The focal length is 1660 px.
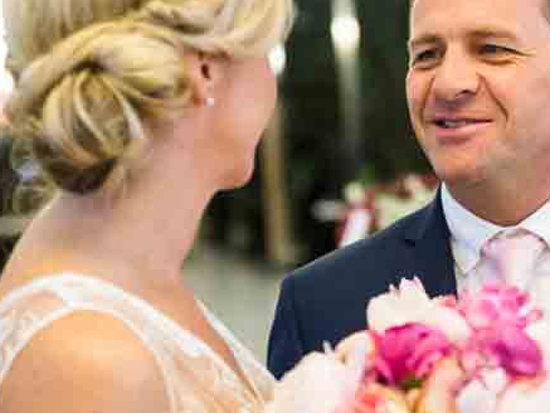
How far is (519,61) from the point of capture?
8.12 ft

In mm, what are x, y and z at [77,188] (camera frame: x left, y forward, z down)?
(228, 1941, -21)

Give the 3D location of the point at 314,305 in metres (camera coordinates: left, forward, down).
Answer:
(-0.06, 2.53, 0.15)

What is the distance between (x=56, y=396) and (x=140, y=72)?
0.37m

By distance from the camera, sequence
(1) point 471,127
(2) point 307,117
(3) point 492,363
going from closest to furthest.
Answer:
(3) point 492,363 < (1) point 471,127 < (2) point 307,117

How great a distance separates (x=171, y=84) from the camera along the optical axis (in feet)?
6.22

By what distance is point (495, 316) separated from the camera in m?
1.76

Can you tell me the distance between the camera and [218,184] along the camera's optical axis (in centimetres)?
205

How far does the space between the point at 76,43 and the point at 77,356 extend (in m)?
0.35

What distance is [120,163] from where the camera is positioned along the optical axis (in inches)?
75.5

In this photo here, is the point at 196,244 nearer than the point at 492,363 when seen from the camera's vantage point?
No

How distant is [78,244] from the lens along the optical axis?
1.97m

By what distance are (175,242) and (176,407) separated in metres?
0.24

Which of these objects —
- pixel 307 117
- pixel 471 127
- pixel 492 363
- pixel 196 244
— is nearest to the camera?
pixel 492 363

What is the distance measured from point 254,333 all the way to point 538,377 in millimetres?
10425

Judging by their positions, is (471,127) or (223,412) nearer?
(223,412)

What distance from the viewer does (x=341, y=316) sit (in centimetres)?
251

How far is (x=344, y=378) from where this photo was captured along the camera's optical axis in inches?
69.0

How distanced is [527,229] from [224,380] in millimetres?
679

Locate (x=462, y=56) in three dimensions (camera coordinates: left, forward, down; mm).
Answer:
(-280, 2466, -225)

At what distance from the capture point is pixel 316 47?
18400mm

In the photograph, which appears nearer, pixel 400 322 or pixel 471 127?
pixel 400 322

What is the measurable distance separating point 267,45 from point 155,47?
0.19 metres
